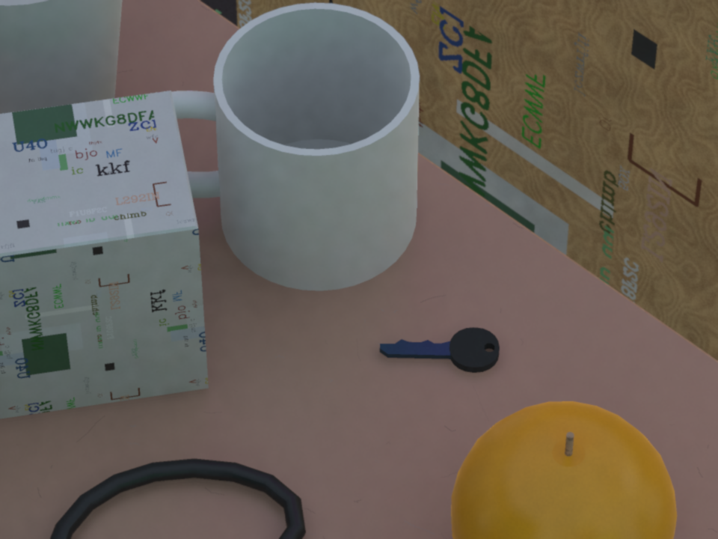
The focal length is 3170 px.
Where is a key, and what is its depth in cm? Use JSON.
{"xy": [456, 349], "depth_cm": 114.9}
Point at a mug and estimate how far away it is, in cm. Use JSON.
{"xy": [313, 104], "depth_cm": 119.6}
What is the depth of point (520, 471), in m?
1.04
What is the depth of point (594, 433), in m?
1.05
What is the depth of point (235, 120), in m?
1.12
